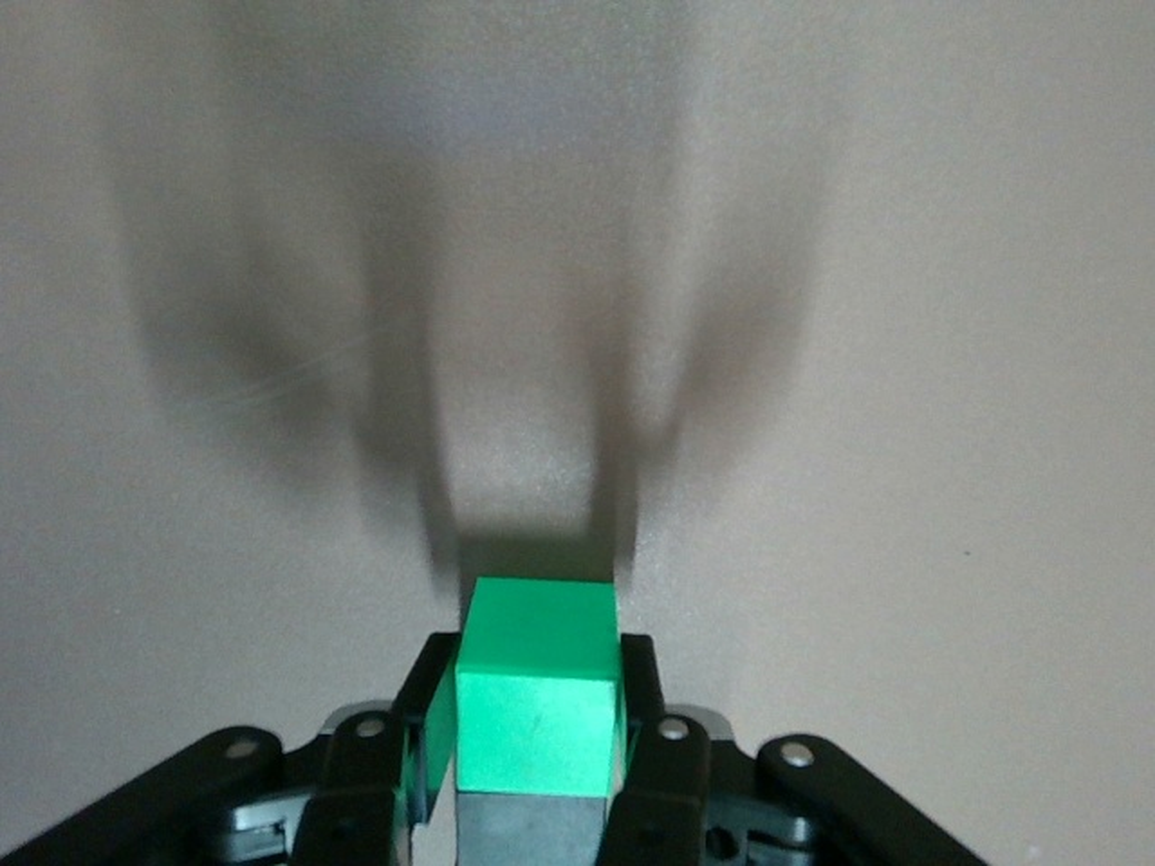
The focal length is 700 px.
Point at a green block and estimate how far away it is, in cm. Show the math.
Position in the image: (538, 659)
Edges: (536, 792), (544, 579)
Apparent span = √((544 − 536)² + (792 − 579)²) = 213 px
Real span ≈ 4.7 cm
Distance = focal length × real span / apparent span = 700 × 4.7 / 213 = 15.4 cm
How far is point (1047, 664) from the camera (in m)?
0.191
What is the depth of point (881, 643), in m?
0.187
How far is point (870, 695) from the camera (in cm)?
19.5
